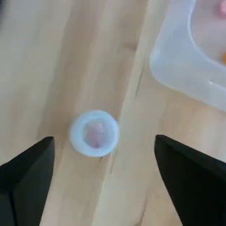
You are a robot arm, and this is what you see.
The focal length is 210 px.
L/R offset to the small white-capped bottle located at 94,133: 0.3 in to the left
